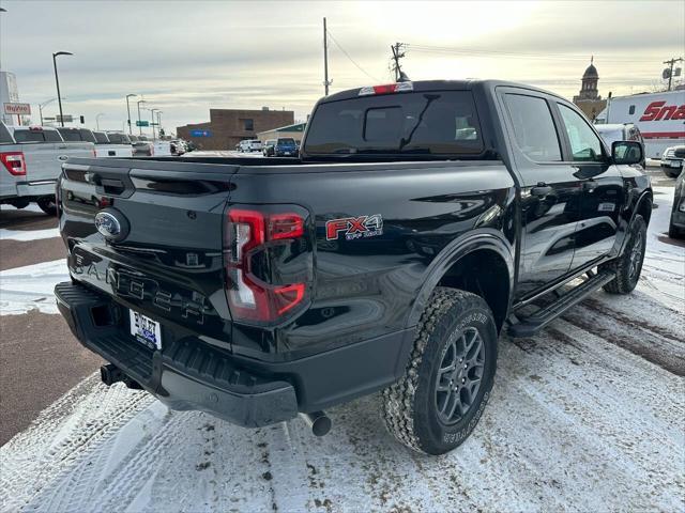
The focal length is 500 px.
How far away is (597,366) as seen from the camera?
3777 millimetres

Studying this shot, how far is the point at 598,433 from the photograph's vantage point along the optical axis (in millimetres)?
2934

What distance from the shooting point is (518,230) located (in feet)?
10.2

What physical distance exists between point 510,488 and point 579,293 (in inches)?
89.3

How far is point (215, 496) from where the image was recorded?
242cm

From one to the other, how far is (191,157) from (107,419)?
75.3 inches

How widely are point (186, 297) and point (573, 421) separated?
2.41 metres

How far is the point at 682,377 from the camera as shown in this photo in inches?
141

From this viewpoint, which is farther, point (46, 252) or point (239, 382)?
point (46, 252)

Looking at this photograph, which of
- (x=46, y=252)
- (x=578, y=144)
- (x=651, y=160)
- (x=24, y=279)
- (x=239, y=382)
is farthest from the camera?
(x=651, y=160)

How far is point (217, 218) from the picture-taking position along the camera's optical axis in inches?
73.6

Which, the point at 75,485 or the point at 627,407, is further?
the point at 627,407

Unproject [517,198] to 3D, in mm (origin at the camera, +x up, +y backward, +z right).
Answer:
(356, -3062, 1069)

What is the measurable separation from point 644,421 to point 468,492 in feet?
4.49

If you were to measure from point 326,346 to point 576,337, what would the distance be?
10.3 feet

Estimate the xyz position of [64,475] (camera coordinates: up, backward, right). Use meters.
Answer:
(-1.13, -2.58, -1.43)

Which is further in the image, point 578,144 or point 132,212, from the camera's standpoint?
point 578,144

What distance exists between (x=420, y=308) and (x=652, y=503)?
1.45m

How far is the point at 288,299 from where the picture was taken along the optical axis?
1.87 m

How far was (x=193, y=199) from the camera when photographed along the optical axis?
1.96 m

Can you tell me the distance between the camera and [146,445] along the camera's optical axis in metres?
2.82

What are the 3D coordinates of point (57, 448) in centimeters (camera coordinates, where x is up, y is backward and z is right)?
(-108, -281, -160)

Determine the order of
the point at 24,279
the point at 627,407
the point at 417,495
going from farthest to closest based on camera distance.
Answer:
the point at 24,279 → the point at 627,407 → the point at 417,495
